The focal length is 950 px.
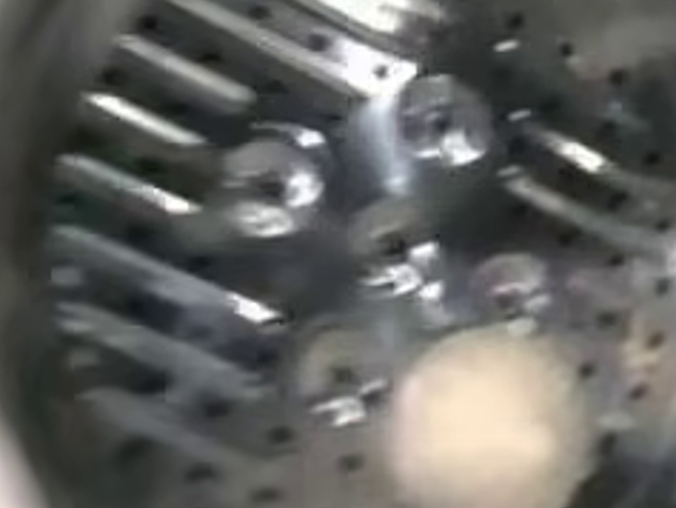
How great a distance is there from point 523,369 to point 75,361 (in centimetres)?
15.7

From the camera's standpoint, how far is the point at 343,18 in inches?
13.96

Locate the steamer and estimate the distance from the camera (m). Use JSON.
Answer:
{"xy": [149, 38], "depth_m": 0.333}

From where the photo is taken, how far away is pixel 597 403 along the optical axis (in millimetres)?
376

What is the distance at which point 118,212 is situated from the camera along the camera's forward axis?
1.073ft

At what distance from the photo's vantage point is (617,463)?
0.370 metres

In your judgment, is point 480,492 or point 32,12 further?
point 480,492

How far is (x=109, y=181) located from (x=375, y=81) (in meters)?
0.104

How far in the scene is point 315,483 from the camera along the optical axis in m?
0.340

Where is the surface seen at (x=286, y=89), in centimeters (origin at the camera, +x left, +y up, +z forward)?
(1.8, 5.9, 34.6)

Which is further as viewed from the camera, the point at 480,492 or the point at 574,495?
the point at 574,495

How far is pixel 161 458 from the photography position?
0.327m

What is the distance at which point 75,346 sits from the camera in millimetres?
321

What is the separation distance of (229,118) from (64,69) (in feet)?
0.189

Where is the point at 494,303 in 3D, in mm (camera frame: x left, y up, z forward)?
(-61, -20, 367)

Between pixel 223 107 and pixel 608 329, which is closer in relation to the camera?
pixel 223 107

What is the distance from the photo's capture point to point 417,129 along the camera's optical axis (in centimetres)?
36.1

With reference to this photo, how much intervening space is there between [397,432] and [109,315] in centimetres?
11.0
